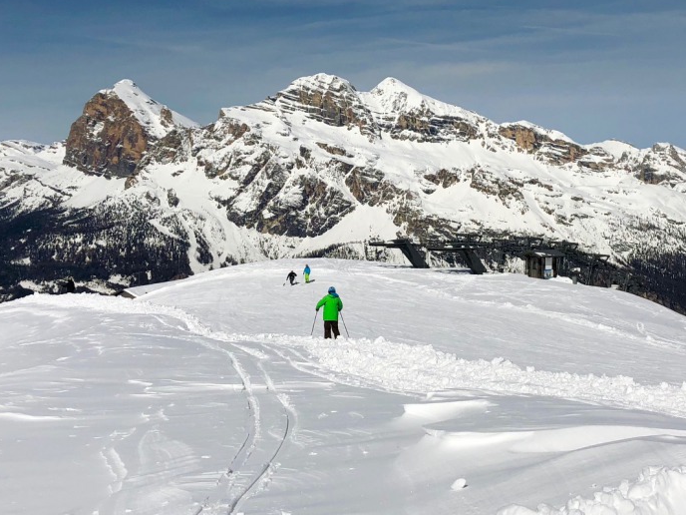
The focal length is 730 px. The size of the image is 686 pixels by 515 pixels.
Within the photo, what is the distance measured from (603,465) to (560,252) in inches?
2434

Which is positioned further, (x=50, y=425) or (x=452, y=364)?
(x=452, y=364)

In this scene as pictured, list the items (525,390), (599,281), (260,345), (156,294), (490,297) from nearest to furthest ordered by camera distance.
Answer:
(525,390) < (260,345) < (490,297) < (156,294) < (599,281)

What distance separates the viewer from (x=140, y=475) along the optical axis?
9.05m

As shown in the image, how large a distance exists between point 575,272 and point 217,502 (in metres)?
68.1

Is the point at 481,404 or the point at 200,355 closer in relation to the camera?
the point at 481,404

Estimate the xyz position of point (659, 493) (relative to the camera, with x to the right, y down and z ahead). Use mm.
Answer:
(2898, 2154, 6661)

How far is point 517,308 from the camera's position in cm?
3564

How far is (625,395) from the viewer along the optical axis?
50.6ft

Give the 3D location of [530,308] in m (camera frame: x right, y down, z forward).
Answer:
(9.36, 2.58, 35.89)

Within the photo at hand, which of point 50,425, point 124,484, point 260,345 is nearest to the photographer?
point 124,484

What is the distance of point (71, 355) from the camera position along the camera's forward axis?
2148cm

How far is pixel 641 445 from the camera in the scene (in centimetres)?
800

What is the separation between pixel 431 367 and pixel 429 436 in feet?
31.1

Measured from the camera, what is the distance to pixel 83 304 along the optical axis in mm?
42648

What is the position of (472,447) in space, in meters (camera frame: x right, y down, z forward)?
(1.65, 2.40, 9.38)

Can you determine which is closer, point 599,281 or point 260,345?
point 260,345

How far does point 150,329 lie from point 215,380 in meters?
13.5

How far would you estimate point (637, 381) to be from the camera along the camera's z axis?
57.6ft

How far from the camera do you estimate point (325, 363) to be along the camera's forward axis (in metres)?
20.6

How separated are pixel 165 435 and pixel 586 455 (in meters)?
6.10

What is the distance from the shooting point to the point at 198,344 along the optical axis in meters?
24.9

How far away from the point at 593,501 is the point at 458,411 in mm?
5471
